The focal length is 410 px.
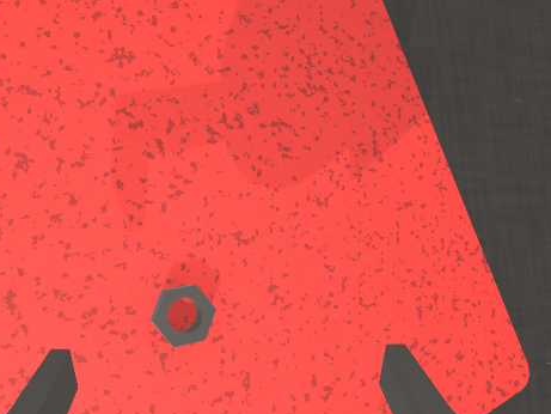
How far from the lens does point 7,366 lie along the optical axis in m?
0.163

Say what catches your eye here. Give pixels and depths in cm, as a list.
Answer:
- nut (199,323): 18.8 cm

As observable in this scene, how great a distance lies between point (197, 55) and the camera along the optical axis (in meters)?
0.223

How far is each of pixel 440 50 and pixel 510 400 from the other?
8.86 inches

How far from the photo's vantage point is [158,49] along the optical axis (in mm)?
215

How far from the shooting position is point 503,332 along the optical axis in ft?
0.889

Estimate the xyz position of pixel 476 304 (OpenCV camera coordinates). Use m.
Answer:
(0.121, 0.060, 0.266)

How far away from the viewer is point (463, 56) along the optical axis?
11.80 inches

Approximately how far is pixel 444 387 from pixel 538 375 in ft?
0.245

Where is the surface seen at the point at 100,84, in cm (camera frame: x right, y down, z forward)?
(-8.7, -6.1, 20.0)

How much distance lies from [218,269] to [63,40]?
136 millimetres

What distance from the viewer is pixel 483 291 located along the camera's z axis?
270mm

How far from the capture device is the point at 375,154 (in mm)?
257

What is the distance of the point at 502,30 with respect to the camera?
12.54 inches
